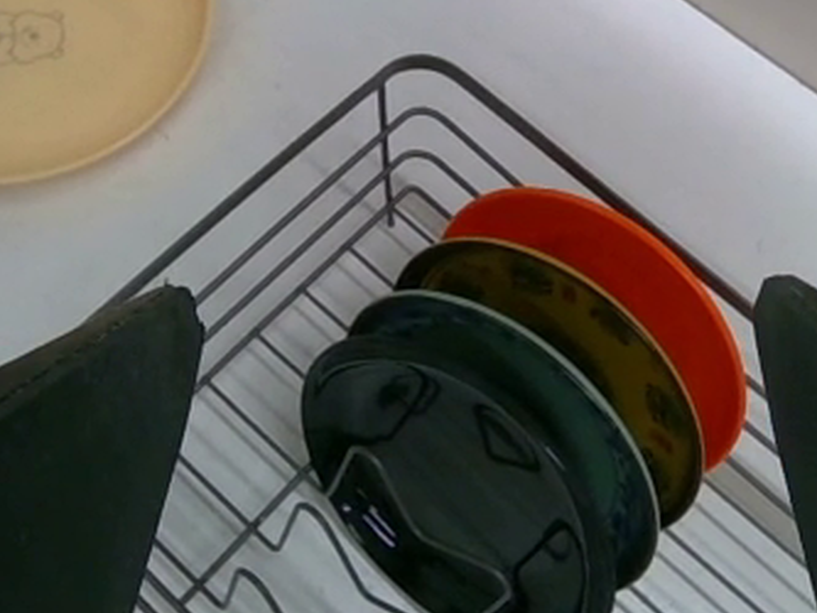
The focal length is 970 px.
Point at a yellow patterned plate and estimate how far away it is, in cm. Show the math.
Pixel: (513, 280)
Edges: (446, 241), (703, 469)
Apparent span = sqrt((703 - 446)^2 + (469 - 241)^2) = 344 px
Actual span: about 13.0 cm
Distance from the camera = focal length * actual span / apparent span = 970 * 13.0 / 344 = 36.7 cm
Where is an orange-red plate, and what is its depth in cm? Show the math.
Pixel: (558, 224)
Edges: (499, 191), (744, 407)
Apparent span = sqrt((744 - 499)^2 + (407 - 191)^2) = 327 px
Actual span: about 12.6 cm
Distance from the camera = focal length * actual span / apparent span = 970 * 12.6 / 327 = 37.4 cm
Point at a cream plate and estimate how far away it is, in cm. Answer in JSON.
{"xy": [11, 20], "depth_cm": 51.3}
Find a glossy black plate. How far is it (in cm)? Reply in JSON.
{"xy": [442, 486], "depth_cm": 37.1}
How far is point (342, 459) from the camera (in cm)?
38.8
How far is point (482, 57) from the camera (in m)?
0.559
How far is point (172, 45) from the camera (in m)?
0.521
